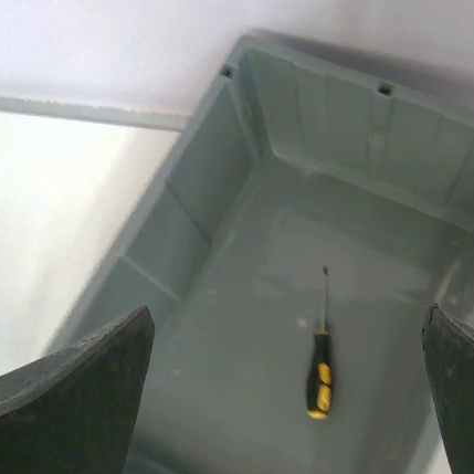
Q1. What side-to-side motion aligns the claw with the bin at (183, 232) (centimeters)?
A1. 10.1 centimeters left, roughly.

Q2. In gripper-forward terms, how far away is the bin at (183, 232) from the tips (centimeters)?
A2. 23.3 centimeters in the pointing direction.

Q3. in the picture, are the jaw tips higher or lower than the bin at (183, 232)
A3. The jaw tips are lower in the picture.

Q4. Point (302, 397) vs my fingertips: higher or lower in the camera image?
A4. Point (302, 397) is lower in the camera image.

